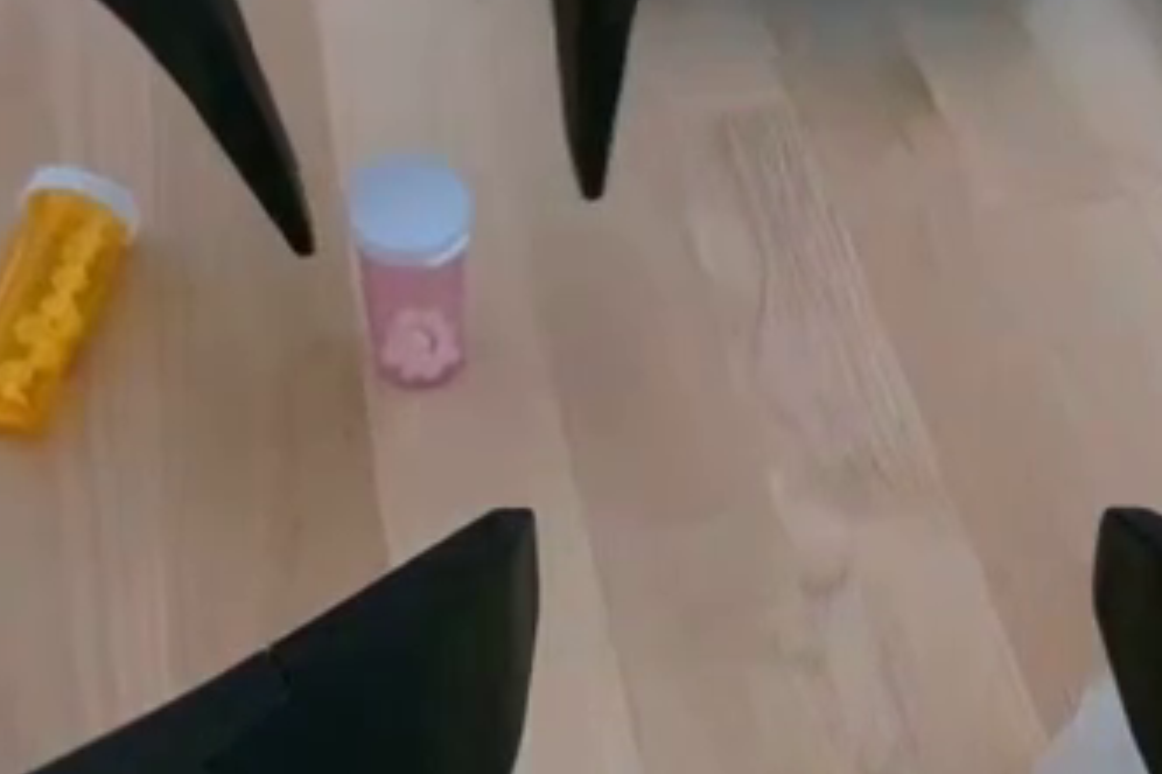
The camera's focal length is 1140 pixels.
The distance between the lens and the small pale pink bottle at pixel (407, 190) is 239 millimeters.
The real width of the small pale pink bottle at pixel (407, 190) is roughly 21 millimeters.
